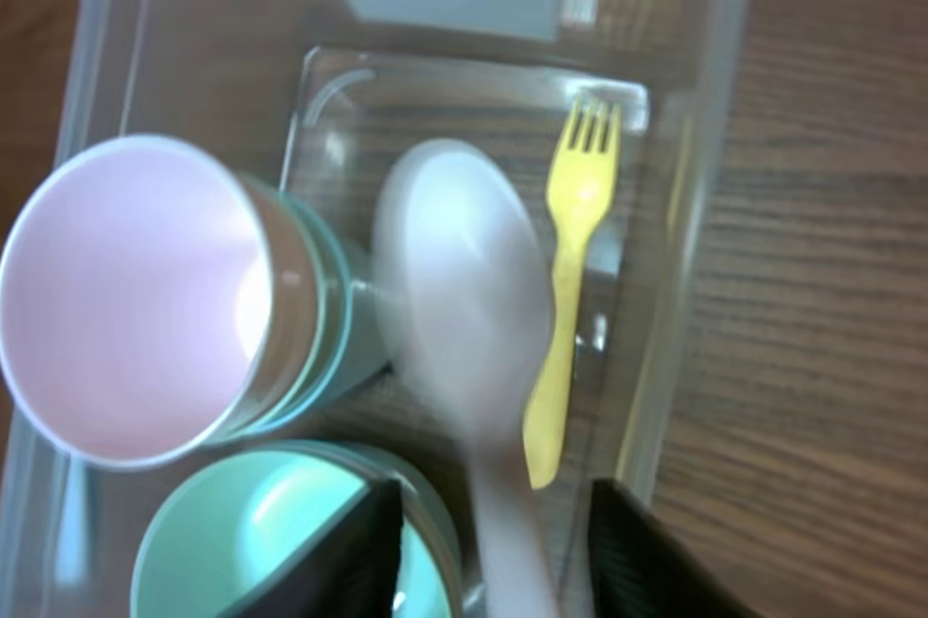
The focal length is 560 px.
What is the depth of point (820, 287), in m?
0.218
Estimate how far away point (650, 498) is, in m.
0.230
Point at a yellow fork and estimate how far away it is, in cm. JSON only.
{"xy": [586, 153], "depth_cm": 22.1}
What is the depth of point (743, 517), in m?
0.223
